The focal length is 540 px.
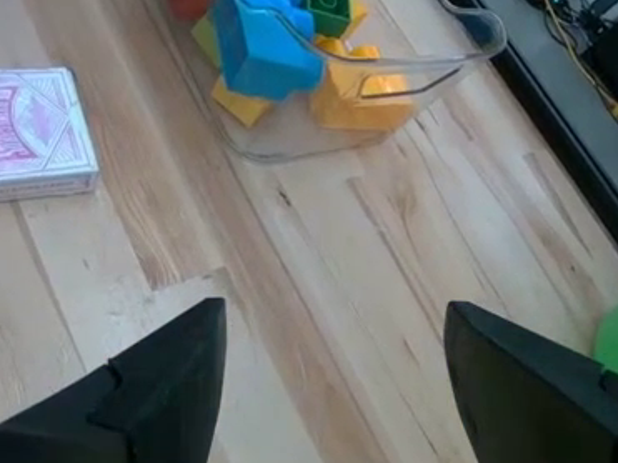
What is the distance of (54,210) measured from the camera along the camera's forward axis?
0.879 ft

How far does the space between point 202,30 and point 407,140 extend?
17.3cm

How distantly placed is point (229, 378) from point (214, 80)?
0.634 feet

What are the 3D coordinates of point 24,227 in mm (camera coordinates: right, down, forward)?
(-139, -2, 257)

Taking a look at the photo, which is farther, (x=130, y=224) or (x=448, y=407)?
(x=448, y=407)

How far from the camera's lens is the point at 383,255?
1.171 ft

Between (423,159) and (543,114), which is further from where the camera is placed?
(543,114)

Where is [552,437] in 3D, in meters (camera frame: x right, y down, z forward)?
(0.032, 0.027, 0.073)

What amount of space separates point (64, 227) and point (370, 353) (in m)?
0.182

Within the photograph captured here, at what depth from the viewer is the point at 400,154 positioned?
0.411 meters

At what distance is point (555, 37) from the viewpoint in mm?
2735

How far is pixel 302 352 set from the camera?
11.73 inches

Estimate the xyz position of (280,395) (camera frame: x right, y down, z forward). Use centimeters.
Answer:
(-1.5, 8.5, 28.1)

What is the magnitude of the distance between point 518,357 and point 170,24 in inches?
13.55

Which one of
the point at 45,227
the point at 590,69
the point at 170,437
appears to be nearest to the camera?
the point at 170,437

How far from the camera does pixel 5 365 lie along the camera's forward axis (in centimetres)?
22.8

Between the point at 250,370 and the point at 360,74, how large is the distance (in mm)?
161

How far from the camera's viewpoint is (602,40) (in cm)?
269.4

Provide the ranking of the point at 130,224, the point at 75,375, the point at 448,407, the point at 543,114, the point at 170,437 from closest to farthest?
1. the point at 170,437
2. the point at 75,375
3. the point at 130,224
4. the point at 448,407
5. the point at 543,114

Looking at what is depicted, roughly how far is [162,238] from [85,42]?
0.445ft

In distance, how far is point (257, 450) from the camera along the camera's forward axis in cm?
26.3

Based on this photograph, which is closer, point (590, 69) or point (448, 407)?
point (448, 407)

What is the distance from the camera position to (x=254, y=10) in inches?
12.16
